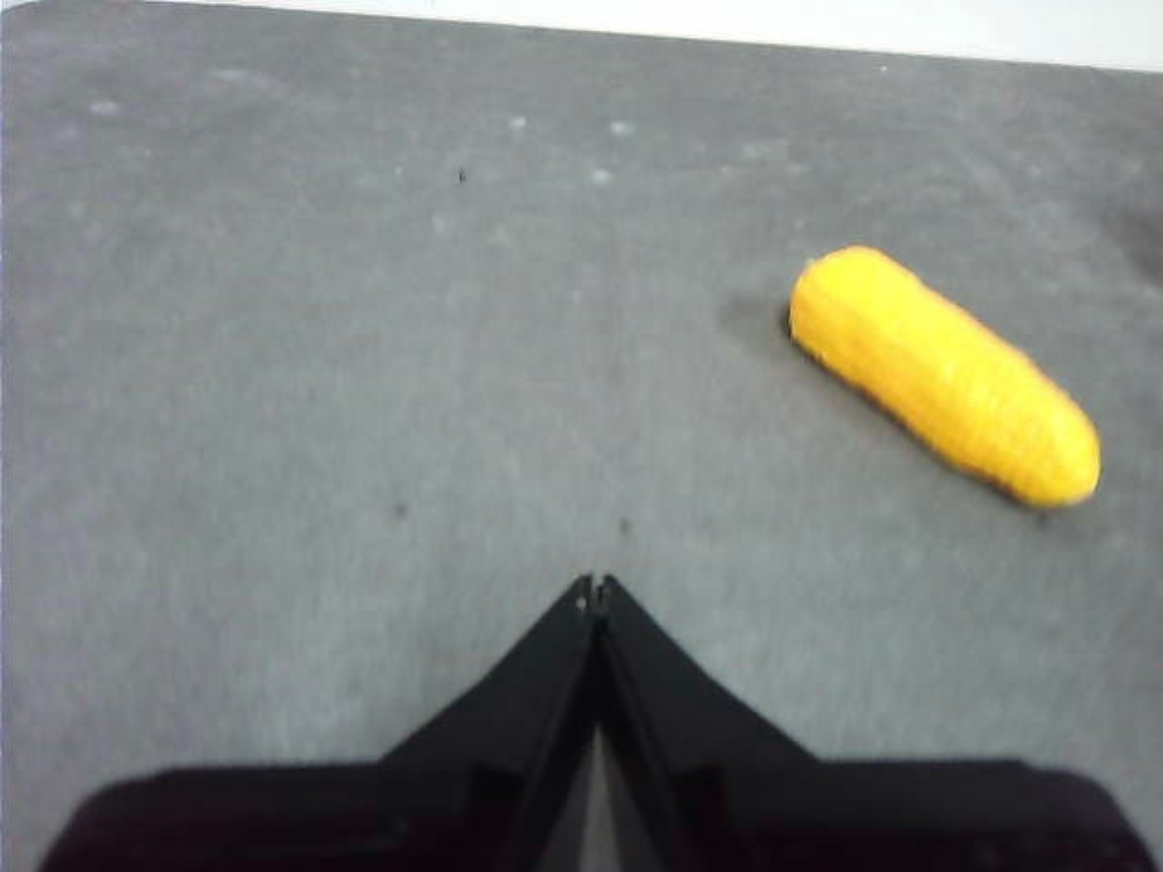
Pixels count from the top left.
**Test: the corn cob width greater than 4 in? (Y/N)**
N

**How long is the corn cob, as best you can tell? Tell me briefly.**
I'd guess 5.3 in.

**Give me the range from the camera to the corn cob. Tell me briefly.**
It's roughly 11.6 in from the lens.

